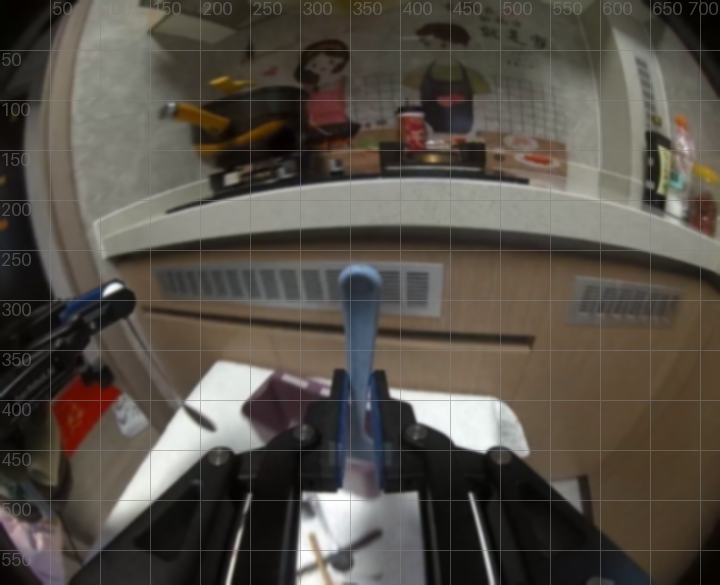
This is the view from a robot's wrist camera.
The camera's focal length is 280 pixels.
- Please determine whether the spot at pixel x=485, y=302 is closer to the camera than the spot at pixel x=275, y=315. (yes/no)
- yes
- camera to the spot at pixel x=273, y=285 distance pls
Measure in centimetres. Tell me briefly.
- 42.1 centimetres.
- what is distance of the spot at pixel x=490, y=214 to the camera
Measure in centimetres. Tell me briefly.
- About 26.6 centimetres.
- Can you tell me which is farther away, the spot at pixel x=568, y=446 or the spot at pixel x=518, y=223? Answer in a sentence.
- It's the spot at pixel x=568, y=446.
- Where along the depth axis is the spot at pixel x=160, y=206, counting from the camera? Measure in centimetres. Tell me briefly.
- Estimated at 64.0 centimetres.
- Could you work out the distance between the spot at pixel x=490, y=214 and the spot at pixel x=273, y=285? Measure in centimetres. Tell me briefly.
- Somewhere around 32.4 centimetres.
